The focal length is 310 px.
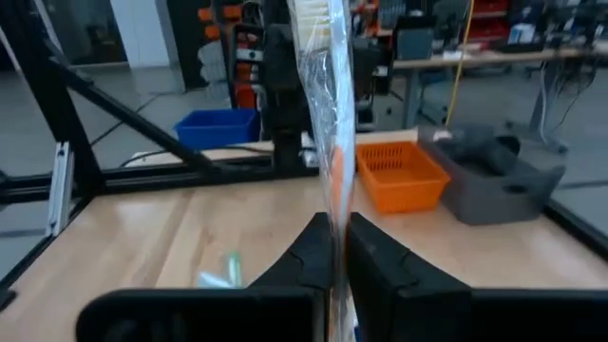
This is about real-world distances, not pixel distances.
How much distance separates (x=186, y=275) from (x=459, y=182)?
1.261 ft

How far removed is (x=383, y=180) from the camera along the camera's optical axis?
0.556 metres

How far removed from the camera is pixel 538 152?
2.407 m

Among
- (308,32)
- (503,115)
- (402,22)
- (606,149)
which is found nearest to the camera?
(308,32)

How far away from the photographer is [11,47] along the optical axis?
429mm

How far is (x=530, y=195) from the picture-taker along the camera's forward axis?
411mm

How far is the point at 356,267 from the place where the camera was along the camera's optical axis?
0.272 ft

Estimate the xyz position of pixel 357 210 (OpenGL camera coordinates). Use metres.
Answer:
(0.082, -0.059, -0.479)

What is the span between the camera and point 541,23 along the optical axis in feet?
7.488

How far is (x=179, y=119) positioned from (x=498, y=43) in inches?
117.53

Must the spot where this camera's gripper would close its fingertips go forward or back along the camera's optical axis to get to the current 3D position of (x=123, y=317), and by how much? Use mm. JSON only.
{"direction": "back", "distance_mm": 74}

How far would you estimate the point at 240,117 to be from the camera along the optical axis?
7.901ft

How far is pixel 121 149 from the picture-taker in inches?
111.38

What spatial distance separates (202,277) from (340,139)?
0.955ft

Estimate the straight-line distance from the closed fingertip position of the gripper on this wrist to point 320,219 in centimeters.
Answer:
1.3

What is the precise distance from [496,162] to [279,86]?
425 mm

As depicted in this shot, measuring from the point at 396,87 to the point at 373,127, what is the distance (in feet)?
5.006

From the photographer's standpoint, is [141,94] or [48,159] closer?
[48,159]

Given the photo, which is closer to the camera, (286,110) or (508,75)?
(286,110)

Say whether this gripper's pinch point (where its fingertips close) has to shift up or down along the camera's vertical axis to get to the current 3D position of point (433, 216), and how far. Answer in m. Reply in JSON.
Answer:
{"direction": "down", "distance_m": 0.047}

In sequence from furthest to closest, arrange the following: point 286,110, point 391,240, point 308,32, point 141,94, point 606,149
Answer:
point 141,94, point 606,149, point 286,110, point 308,32, point 391,240

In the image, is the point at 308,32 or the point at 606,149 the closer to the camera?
the point at 308,32

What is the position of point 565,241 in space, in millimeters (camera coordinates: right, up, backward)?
(338, -90, -393)

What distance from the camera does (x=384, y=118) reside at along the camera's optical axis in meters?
3.098

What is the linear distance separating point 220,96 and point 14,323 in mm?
2498

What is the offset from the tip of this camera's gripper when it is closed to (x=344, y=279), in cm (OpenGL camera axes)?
(0.2, -1.5, 1.5)

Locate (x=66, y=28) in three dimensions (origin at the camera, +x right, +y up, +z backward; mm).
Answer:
(-3754, 2266, -4750)
